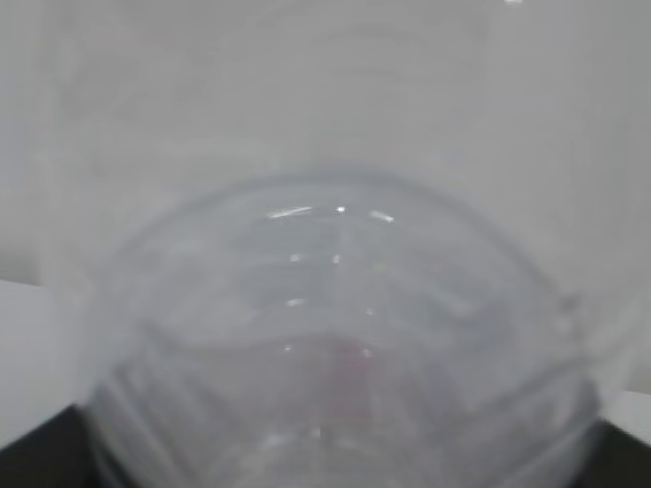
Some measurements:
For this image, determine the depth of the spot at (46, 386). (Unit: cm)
20.3 cm
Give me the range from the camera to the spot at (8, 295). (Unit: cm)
24.0 cm
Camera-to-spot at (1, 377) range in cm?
20.4 cm
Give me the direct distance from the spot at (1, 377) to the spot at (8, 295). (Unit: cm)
4.8 cm
